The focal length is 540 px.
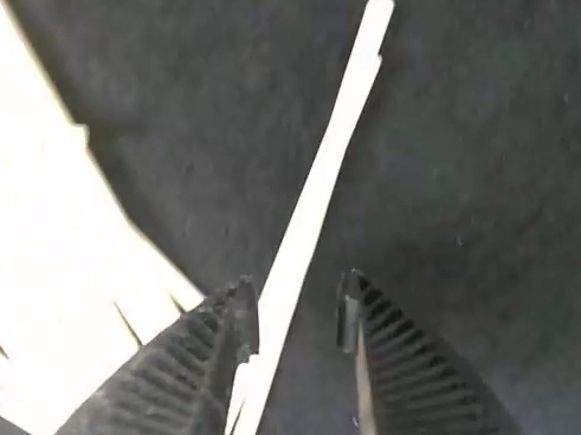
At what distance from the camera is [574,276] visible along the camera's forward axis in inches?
6.06

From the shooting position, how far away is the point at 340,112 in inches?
5.24

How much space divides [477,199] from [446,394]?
0.067 meters

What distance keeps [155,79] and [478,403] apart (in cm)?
10.0

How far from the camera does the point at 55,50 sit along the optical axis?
127mm

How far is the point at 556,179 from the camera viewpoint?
144 millimetres

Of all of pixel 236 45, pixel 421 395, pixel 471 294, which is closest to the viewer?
pixel 421 395

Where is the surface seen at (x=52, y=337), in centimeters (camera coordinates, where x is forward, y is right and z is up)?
(14.7, -6.4, -3.3)

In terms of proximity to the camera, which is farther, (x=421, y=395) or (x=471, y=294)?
(x=471, y=294)

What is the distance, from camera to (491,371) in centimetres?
16.3

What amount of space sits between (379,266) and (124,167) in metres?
0.072

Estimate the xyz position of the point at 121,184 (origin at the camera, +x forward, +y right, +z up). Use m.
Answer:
(0.137, -0.043, 0.008)

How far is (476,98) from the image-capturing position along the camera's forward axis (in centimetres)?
13.5

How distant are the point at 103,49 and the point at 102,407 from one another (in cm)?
8.2

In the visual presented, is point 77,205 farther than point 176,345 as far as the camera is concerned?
Yes

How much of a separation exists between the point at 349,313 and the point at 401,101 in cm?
5.5

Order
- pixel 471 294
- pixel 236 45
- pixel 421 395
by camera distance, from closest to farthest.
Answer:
pixel 421 395, pixel 236 45, pixel 471 294

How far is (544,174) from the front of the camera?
0.470 feet

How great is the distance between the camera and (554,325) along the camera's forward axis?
0.521 ft

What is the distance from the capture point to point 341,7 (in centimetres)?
12.7

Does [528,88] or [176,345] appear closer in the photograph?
[176,345]

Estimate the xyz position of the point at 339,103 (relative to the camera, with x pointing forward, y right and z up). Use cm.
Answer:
(13.2, 1.2, 2.8)

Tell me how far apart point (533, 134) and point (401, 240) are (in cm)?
4.4
